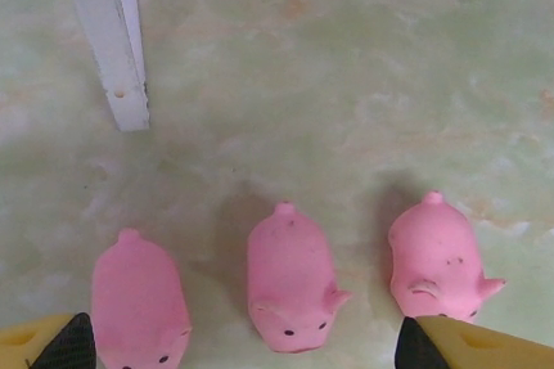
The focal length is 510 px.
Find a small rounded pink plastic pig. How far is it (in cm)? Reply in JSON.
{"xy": [294, 297], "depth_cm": 16.1}
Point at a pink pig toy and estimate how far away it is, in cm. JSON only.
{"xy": [140, 318], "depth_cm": 15.4}
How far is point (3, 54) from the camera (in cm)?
21.0
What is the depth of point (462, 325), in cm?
8.4
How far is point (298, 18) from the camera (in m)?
0.229
